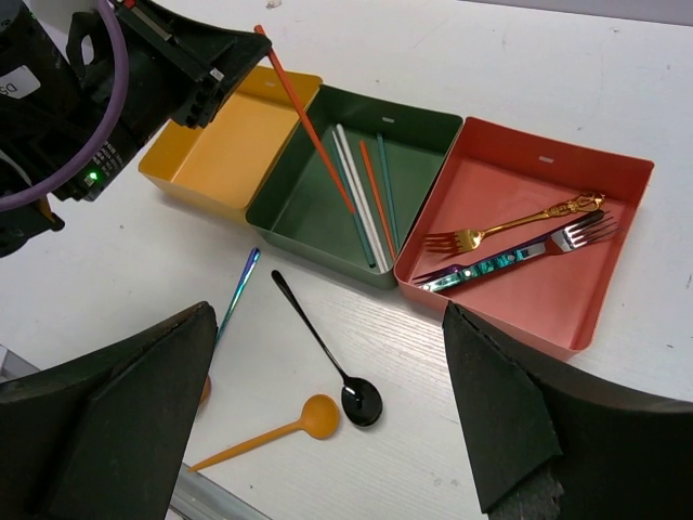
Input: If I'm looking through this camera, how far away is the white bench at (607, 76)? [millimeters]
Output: 507 millimeters
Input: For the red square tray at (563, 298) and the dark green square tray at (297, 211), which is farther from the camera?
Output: The dark green square tray
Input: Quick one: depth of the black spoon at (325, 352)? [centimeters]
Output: 45.9 centimeters
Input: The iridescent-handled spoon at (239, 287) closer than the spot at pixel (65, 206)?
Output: Yep
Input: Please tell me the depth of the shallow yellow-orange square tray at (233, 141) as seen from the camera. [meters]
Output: 0.600 meters
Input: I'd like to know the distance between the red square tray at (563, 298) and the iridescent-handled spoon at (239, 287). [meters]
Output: 0.357 meters
